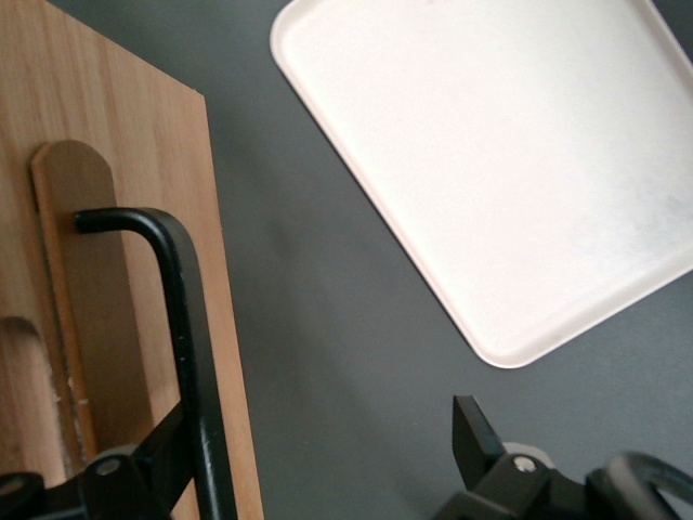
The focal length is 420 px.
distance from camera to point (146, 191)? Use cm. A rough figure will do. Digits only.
18
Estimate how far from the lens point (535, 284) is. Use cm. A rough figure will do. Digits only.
38
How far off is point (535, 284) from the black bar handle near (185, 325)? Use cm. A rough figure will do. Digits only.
34
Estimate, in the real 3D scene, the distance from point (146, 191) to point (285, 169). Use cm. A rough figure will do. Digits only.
22
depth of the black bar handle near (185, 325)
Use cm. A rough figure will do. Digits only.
12
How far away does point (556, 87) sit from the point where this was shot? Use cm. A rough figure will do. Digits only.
35
